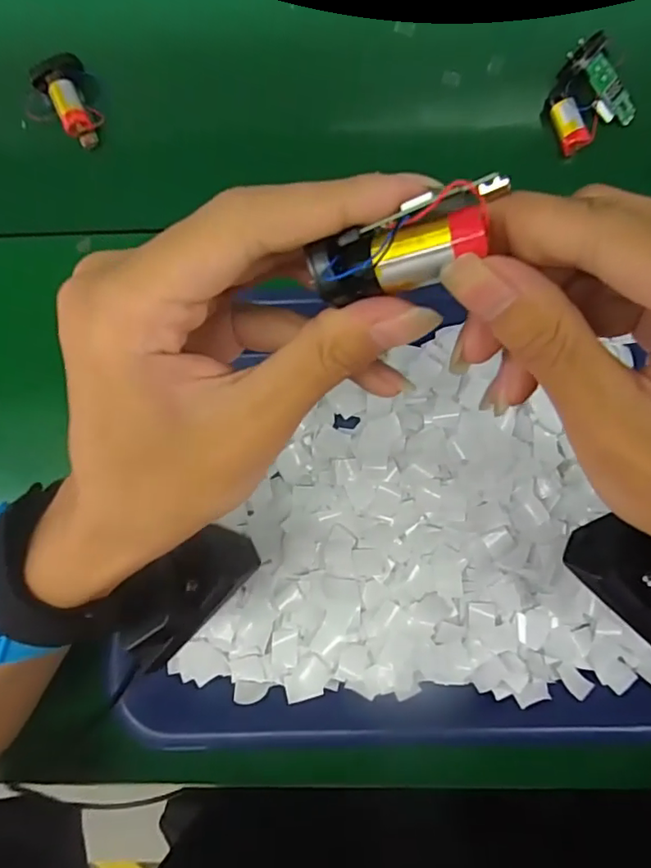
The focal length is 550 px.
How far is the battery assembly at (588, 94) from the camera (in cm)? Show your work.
Edges: (579, 40), (626, 127)
True size ≈ 6.0 cm
Apparent size = √((626 − 579)² + (127 − 40)²) = 99 px
Depth = focal length × true size ÷ apparent size = 550 × 6.0 ÷ 99 = 33.3 cm
